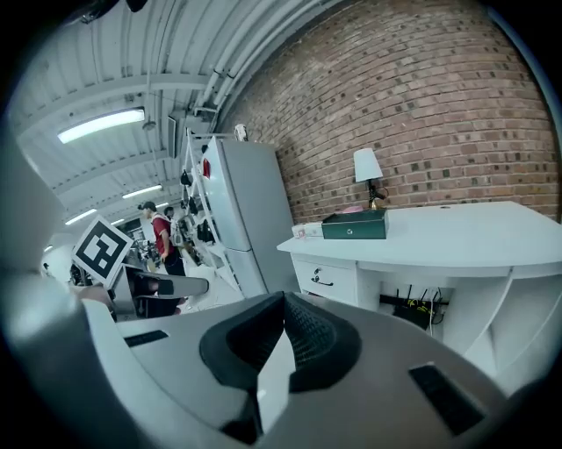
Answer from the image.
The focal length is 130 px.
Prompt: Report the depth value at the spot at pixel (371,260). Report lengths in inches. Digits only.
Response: 13.0

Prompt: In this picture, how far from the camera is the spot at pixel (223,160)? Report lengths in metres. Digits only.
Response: 0.849

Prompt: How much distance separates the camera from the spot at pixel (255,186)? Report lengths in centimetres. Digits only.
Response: 102.8

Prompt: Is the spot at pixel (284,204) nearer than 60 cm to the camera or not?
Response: No

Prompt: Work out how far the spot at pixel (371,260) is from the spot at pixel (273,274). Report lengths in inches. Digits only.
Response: 35.8

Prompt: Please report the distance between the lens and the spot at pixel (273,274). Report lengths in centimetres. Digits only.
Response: 111.1

